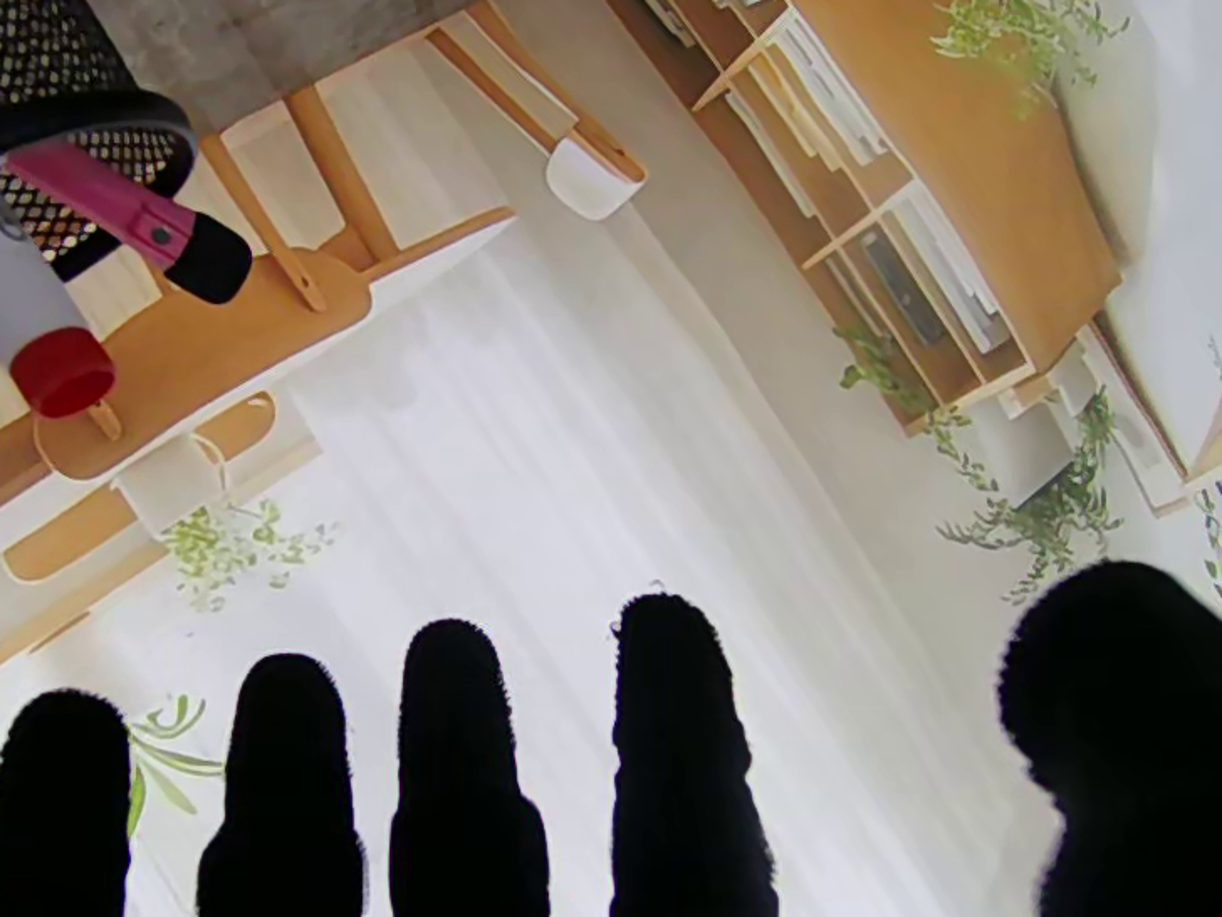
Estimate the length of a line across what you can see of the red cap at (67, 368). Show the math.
Actual size ≈ 1.3 cm
Edges: (24, 395), (104, 347)
Apparent size = sqrt((104 - 24)^2 + (395 - 347)^2) = 93 px
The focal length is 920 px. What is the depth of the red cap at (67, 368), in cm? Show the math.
Depth = focal length * actual size / apparent size = 920 * 1.3 / 93 = 12.9 cm
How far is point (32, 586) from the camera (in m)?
0.431
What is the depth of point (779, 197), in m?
0.530
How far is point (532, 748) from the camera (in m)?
0.452
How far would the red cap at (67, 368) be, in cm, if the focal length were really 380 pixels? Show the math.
Depth = focal length * actual size / apparent size = 380 * 1.3 / 93 = 5.3 cm
